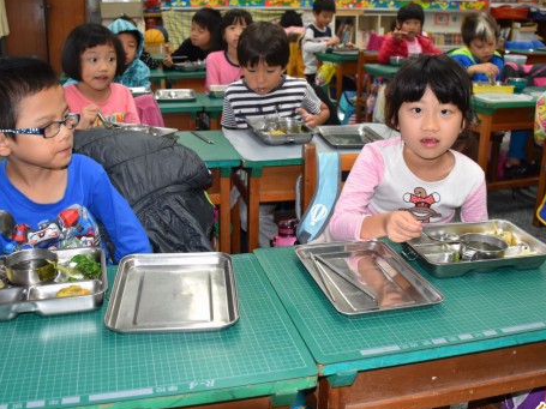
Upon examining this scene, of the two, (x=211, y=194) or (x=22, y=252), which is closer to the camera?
(x=22, y=252)

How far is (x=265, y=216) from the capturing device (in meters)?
2.73

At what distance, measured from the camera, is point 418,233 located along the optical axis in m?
1.31

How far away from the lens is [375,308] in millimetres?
1071

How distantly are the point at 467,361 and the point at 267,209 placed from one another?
1792 millimetres

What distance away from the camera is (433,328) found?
1.03m

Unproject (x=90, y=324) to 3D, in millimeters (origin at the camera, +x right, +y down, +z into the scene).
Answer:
(-328, 216, 1028)

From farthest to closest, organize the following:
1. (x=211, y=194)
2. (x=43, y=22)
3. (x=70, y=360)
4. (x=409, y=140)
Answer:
(x=43, y=22)
(x=211, y=194)
(x=409, y=140)
(x=70, y=360)

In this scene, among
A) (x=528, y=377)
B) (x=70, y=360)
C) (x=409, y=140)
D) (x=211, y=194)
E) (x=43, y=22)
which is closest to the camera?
(x=70, y=360)

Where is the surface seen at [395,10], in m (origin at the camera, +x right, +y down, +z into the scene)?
(1.82, -2.89, 8.37)

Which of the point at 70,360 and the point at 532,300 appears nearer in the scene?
the point at 70,360

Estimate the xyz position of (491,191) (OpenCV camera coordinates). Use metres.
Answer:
(1.61, -0.10, 4.16)

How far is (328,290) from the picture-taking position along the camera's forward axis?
3.72 ft

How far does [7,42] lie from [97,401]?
306 inches

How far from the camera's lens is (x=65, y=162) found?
1.34 meters

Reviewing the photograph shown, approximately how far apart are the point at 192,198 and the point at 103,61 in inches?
46.0

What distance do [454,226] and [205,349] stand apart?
761 mm

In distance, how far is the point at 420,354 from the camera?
977 millimetres

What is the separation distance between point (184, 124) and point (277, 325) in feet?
9.85

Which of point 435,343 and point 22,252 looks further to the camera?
point 22,252

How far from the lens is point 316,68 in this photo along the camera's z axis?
20.8ft

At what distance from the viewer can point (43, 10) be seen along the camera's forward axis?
735 centimetres

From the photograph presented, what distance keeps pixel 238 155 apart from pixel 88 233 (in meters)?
1.00
